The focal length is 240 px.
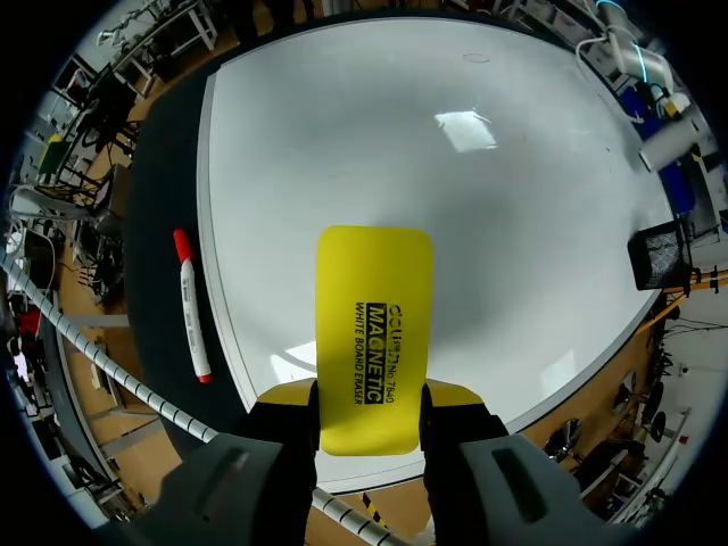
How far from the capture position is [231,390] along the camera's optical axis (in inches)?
6.84

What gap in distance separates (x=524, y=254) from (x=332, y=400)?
0.190m

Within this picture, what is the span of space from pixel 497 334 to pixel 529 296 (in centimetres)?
4.6

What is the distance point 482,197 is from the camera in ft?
0.600

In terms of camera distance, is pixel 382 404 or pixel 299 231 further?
pixel 299 231

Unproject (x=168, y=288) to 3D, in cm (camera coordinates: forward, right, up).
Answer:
(18.3, -20.7, -1.0)

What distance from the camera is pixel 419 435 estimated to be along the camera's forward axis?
8.7 cm

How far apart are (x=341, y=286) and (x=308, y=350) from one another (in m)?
0.107

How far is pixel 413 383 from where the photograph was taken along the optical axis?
0.291 ft

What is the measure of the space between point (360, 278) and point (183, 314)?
20.4 cm

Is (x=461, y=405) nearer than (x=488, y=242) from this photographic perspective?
Yes

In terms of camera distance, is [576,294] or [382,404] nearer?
[382,404]

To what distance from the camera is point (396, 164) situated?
7.35 inches

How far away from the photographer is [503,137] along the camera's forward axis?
0.189m

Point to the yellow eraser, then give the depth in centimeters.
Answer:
(374, 317), 8.8 centimeters

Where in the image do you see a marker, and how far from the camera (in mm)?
(192, 308), 174 mm

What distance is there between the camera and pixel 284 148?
0.190 metres

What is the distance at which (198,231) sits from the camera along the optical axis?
18.6cm

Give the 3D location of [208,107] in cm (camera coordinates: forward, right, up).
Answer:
(20.2, -21.4, 22.7)
